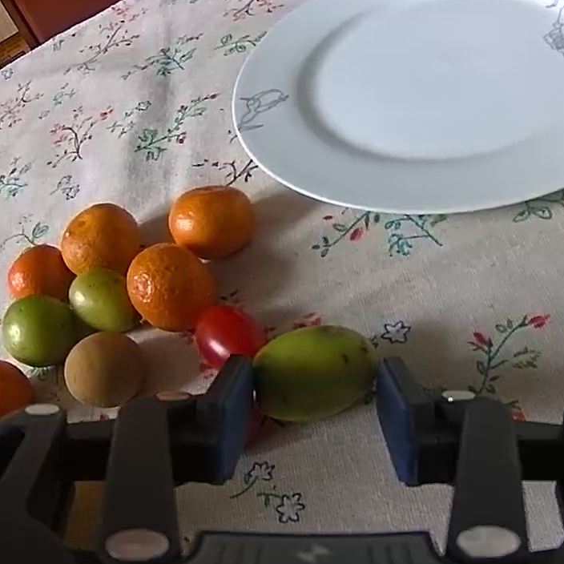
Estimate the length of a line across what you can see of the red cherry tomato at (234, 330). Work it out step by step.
True span ≈ 2.2 cm
Edges: (197, 348), (256, 320)
Apparent span = √((256 - 197)² + (348 - 320)²) = 65 px
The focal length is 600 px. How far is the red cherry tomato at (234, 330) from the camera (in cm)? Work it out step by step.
Depth = focal length · true span / apparent span = 600 · 2.2 / 65 = 20.3 cm
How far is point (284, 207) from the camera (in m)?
0.243
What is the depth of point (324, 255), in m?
0.221
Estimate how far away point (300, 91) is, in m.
0.283
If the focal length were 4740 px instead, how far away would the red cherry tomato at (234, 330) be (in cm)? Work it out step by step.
Depth = focal length · true span / apparent span = 4740 · 2.2 / 65 = 160.4 cm
